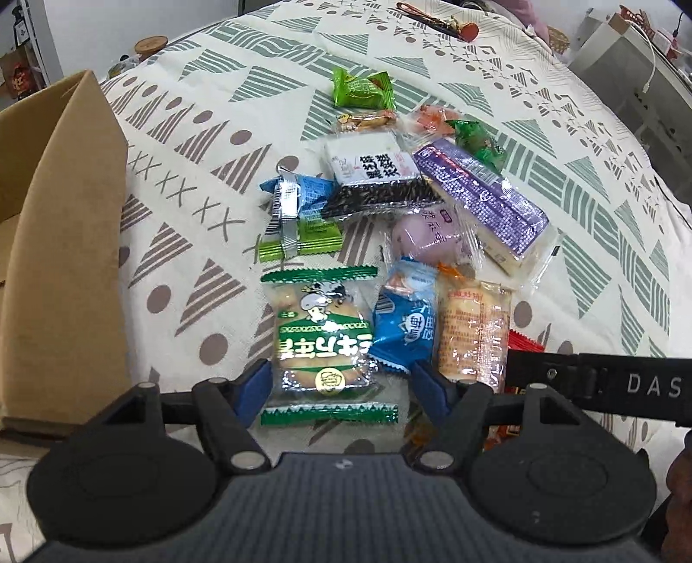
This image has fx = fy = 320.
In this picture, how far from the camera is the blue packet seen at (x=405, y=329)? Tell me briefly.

The blue packet seen at (x=405, y=329) sits about 0.146 m away.

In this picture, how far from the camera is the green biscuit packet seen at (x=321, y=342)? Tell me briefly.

The green biscuit packet seen at (x=321, y=342) sits about 0.143 m away.

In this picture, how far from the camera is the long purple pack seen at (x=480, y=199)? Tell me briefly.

The long purple pack seen at (x=480, y=199) sits about 0.192 m away.

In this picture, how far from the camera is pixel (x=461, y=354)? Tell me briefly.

Pixel (x=461, y=354) sits about 0.140 m away.

